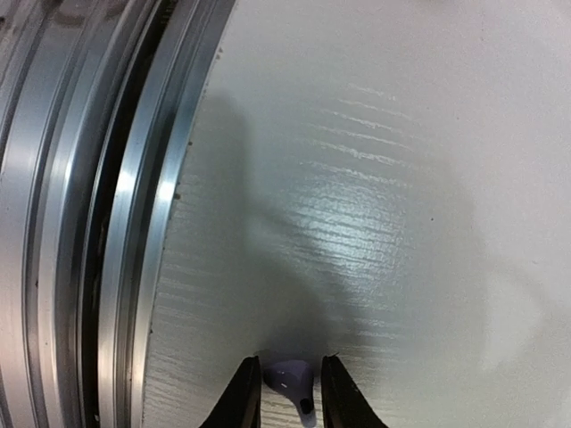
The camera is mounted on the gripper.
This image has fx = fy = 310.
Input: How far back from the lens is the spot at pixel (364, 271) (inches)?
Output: ~3.8 in.
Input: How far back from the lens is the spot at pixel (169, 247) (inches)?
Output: ~3.6 in.
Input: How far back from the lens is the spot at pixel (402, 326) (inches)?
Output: ~3.8 in.
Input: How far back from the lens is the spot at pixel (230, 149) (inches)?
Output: ~3.6 in.
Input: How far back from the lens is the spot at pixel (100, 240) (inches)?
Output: ~3.7 in.
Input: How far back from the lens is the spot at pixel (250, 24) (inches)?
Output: ~3.6 in.
